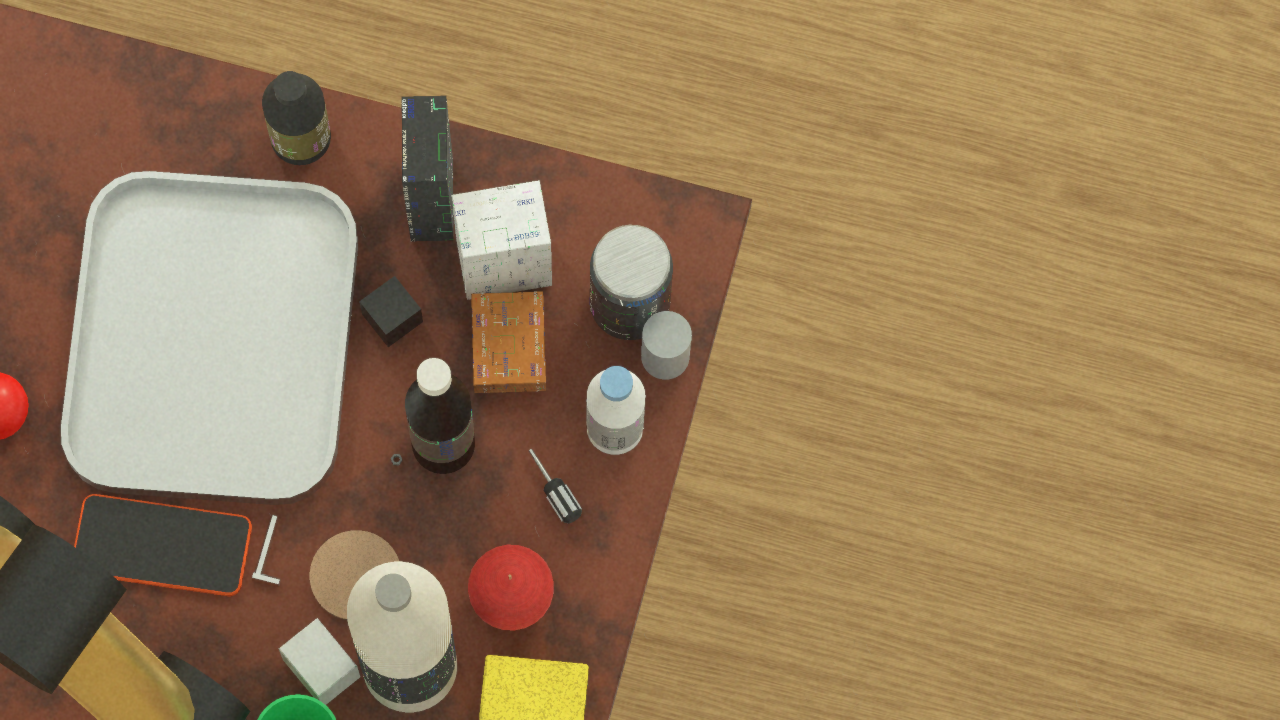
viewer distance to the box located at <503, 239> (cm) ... 327
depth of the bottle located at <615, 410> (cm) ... 323
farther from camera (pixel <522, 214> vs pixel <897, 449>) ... pixel <897, 449>
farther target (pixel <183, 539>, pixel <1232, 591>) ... pixel <1232, 591>
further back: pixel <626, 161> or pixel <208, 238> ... pixel <626, 161>
